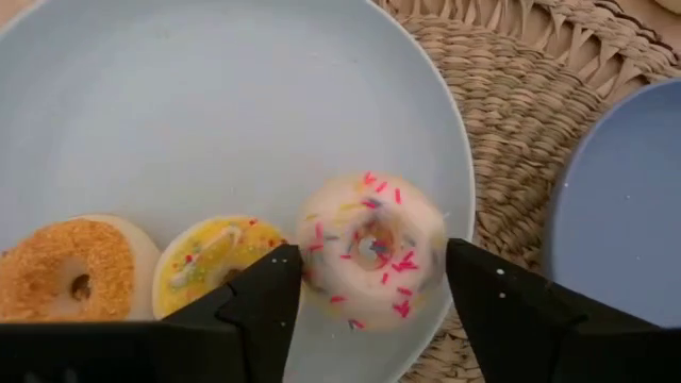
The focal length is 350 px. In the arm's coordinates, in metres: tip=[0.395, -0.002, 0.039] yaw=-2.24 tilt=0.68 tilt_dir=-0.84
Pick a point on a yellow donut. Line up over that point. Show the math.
Yellow donut: pixel (208, 261)
Spot straight below the gripper: (375, 252)
Gap right in the picture ≈ -0.052 m
Gap up in the picture ≈ -0.003 m
Picture right, in the arm's axes = (cos(yaw), sin(yaw)) = (cos(-2.24), sin(-2.24)) = (-0.620, -0.784)
Picture up, in the arm's axes = (-sin(yaw), cos(yaw)) = (0.784, -0.620)
Move = gap right · picture right + gap up · picture up = -0.052 · (-0.620, -0.784) + (-0.003) · (0.784, -0.620) = (0.030, 0.043) m
New position = tip + move = (0.395, -0.002) + (0.030, 0.043) = (0.425, 0.041) m
Length of the move = √(0.030² + 0.043²) = 0.052 m
Already lined up (within 0.02 m)? 0.052 ≥ 0.02, so no
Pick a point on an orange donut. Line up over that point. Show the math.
Orange donut: pixel (69, 270)
Spot straight below the gripper: (375, 252)
Gap right in the picture ≈ -0.093 m
Gap up in the picture ≈ -0.007 m
Picture right, in the arm's axes = (cos(yaw), sin(yaw)) = (cos(-2.24), sin(-2.24)) = (-0.620, -0.784)
Picture up, in the arm's axes = (-sin(yaw), cos(yaw)) = (0.784, -0.620)
Move = gap right · picture right + gap up · picture up = -0.093 · (-0.620, -0.784) + (-0.007) · (0.784, -0.620) = (0.052, 0.077) m
New position = tip + move = (0.395, -0.002) + (0.052, 0.077) = (0.447, 0.075) m
Length of the move = √(0.052² + 0.077²) = 0.093 m
Already lined up (within 0.02 m)? 0.093 ≥ 0.02, so no
